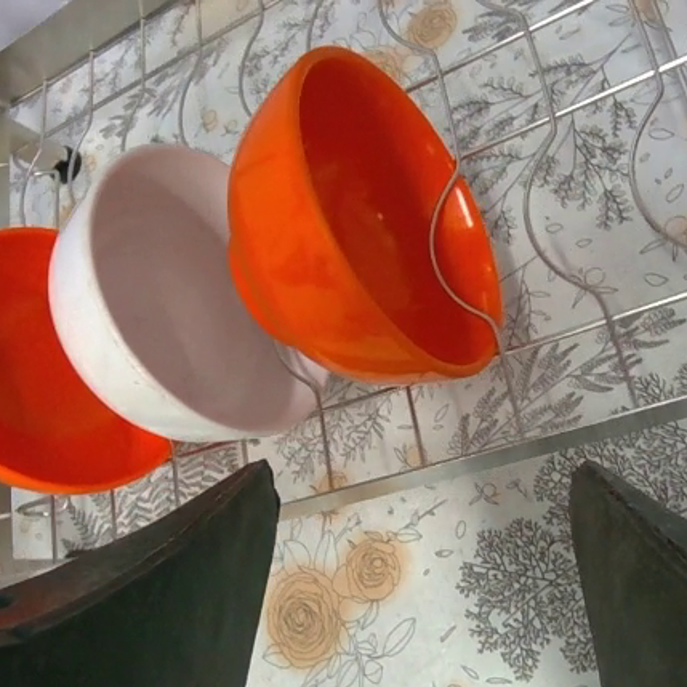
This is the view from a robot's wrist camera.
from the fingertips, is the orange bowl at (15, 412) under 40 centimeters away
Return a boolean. True
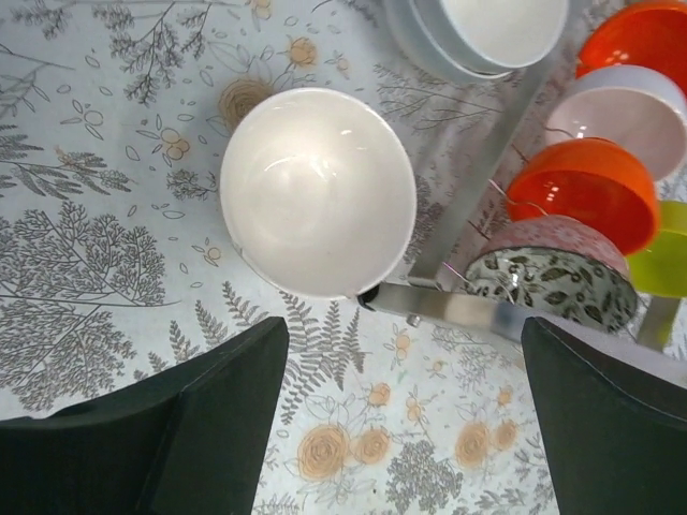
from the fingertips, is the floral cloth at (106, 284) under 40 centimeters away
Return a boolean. True
